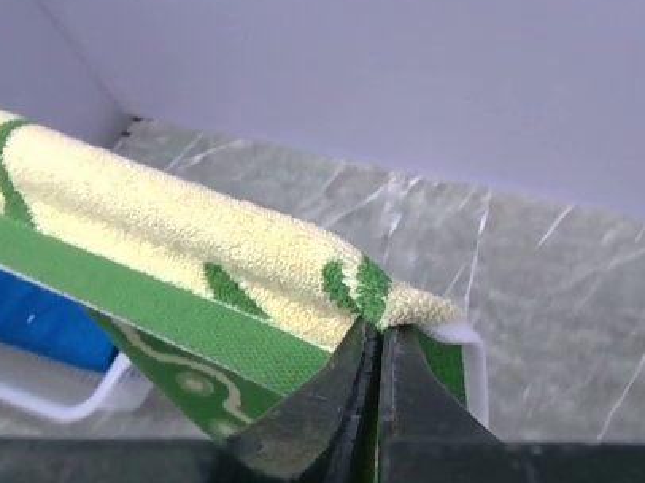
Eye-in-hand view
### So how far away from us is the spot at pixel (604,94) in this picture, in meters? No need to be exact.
about 0.52 m

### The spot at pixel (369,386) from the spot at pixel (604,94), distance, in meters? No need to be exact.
about 0.51 m

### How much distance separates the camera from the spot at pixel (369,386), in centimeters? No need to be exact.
about 10 cm

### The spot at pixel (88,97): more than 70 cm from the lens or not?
yes

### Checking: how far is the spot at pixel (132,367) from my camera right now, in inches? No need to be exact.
about 25 in

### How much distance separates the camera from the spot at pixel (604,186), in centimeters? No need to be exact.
about 62 cm

